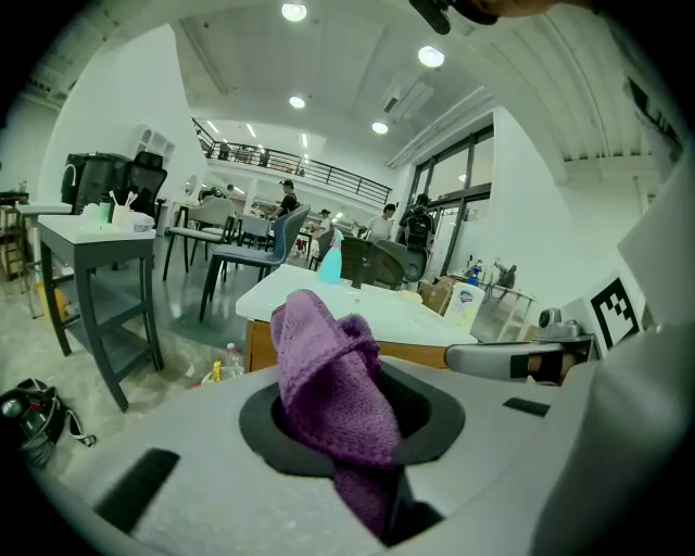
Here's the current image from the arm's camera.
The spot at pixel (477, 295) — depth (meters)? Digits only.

0.40

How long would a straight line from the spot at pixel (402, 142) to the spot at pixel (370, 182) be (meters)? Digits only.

1.87

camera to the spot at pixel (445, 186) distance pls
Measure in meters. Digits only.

3.74

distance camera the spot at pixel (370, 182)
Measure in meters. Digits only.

5.75

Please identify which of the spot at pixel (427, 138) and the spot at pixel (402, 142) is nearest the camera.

spot at pixel (427, 138)

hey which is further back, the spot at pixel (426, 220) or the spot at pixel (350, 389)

spot at pixel (426, 220)

